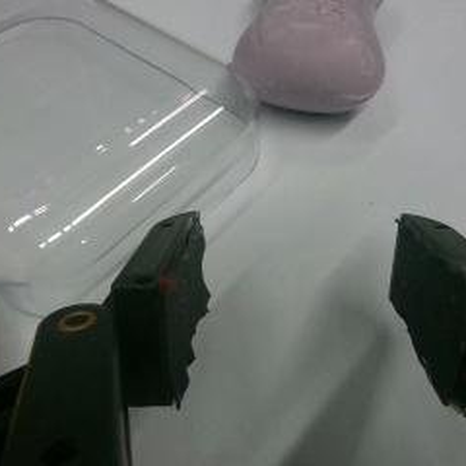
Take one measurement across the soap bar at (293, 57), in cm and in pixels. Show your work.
True span ≈ 4.9 cm
Opposite edges: (233, 57), (383, 57)
Span in pixels = 383 - 233 = 150 px
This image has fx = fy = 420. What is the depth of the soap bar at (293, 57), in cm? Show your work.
Distance from the camera = focal length · true span / span in pixels = 420 · 4.9 / 150 = 13.7 cm
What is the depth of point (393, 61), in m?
0.174
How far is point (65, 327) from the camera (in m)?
0.066
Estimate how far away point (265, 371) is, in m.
0.106
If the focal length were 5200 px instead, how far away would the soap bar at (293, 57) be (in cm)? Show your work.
Distance from the camera = focal length · true span / span in pixels = 5200 · 4.9 / 150 = 169.9 cm
